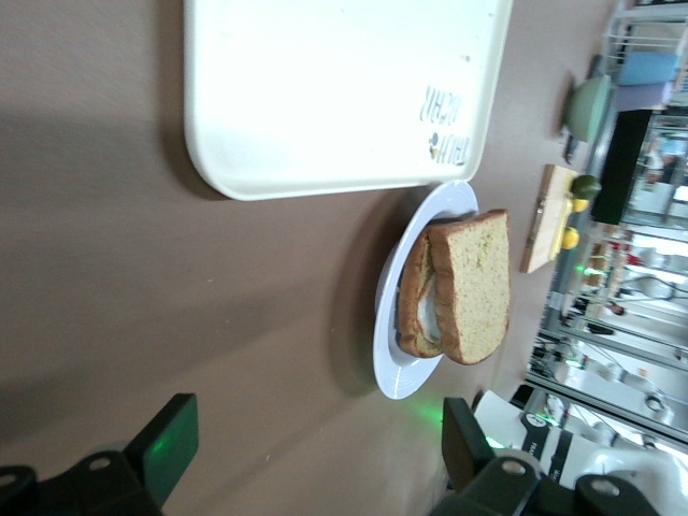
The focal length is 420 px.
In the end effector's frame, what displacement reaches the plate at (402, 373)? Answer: right by 0.065 meters, down by 0.069 meters, forward by 0.244 meters
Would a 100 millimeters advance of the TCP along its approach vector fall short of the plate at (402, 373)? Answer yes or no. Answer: yes
